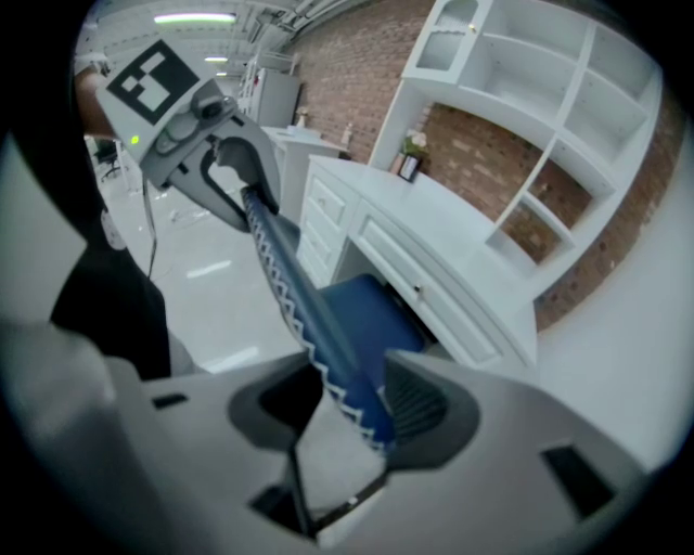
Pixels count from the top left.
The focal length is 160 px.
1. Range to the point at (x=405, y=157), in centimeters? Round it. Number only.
83
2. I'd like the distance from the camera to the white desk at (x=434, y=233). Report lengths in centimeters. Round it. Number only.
41
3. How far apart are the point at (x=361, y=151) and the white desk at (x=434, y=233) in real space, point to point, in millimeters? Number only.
1217
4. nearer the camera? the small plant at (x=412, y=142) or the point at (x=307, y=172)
small plant at (x=412, y=142)
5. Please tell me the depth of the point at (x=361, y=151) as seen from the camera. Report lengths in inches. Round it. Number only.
47
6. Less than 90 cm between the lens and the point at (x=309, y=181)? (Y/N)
Y
